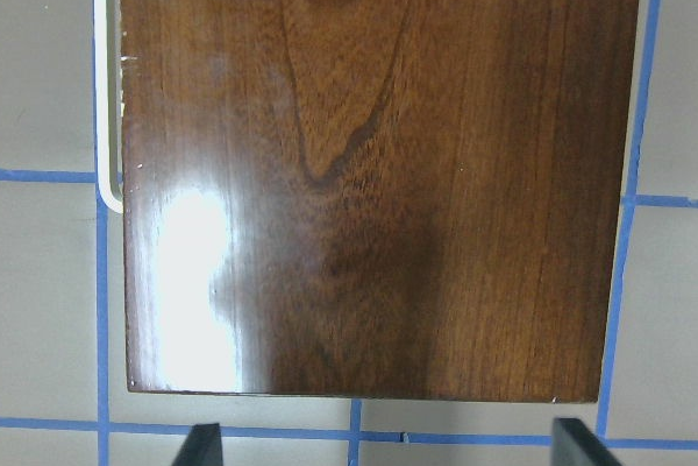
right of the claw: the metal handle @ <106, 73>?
no
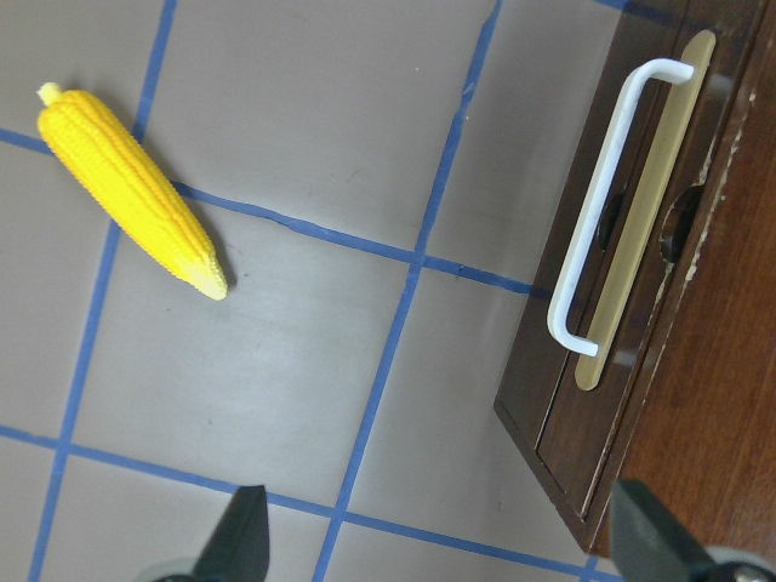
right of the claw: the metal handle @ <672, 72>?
yes
